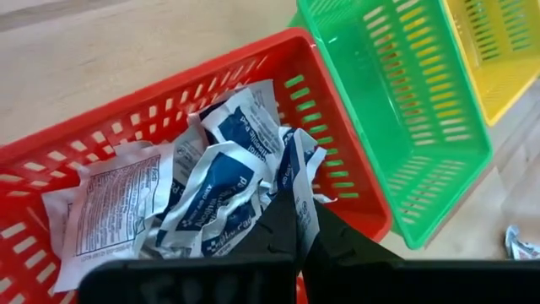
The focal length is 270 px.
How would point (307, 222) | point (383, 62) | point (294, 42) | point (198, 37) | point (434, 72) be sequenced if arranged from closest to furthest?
1. point (307, 222)
2. point (294, 42)
3. point (198, 37)
4. point (434, 72)
5. point (383, 62)

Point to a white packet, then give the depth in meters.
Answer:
(306,211), 0.084 meters

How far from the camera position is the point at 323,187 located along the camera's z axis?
0.545ft

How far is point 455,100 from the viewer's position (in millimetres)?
197

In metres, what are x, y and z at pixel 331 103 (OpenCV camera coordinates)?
(0.029, -0.025, 0.134)

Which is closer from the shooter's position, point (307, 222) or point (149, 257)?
point (307, 222)

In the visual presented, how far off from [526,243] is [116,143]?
0.45m

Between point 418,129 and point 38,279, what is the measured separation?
254 mm

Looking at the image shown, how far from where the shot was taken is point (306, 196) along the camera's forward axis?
0.291 ft

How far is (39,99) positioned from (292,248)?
13.7 cm

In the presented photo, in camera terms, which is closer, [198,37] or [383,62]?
[198,37]

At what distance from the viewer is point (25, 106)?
0.403 feet

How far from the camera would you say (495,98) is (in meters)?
0.23

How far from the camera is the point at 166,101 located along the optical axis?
10.6 centimetres

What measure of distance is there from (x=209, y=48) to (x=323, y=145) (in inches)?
3.52

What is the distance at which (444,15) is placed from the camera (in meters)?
0.18

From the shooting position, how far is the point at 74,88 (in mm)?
132

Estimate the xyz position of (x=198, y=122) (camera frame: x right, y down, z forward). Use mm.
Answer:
(-34, -15, 125)
